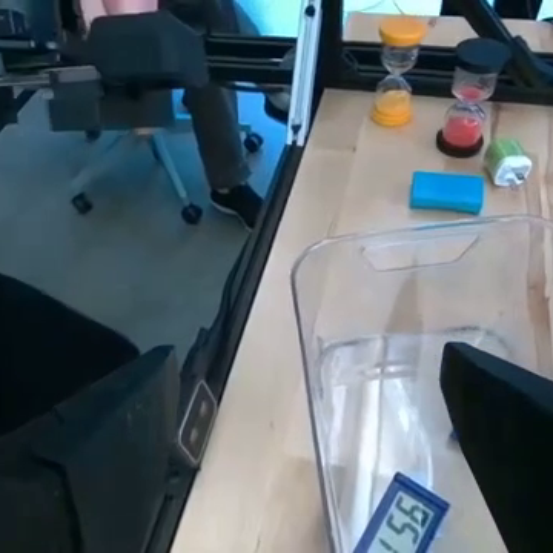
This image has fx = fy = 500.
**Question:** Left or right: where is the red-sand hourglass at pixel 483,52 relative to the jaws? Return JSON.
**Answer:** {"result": "right"}

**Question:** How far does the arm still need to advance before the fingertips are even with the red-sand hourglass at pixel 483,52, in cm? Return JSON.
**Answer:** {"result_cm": 37.4}

